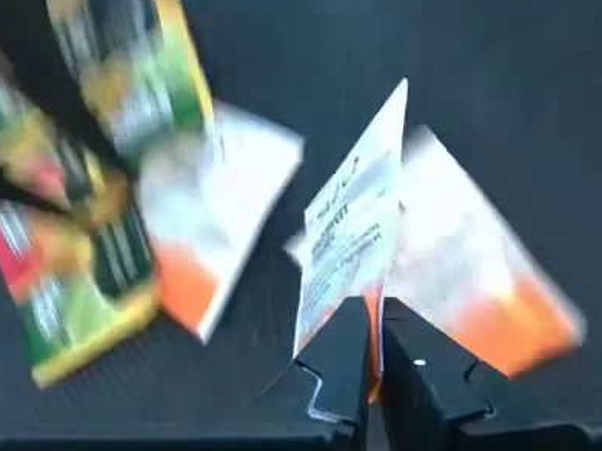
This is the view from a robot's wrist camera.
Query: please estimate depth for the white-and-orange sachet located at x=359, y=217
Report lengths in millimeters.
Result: About 125 mm.
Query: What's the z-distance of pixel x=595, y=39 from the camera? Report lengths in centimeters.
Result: Roughly 16.8 cm from the viewpoint.
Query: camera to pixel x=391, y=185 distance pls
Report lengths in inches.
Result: Estimated at 4.6 in.
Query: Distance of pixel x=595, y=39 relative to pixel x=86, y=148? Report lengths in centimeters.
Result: They're about 17.8 cm apart.
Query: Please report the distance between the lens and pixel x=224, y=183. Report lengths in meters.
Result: Roughly 0.208 m.
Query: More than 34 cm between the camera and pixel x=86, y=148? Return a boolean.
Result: false
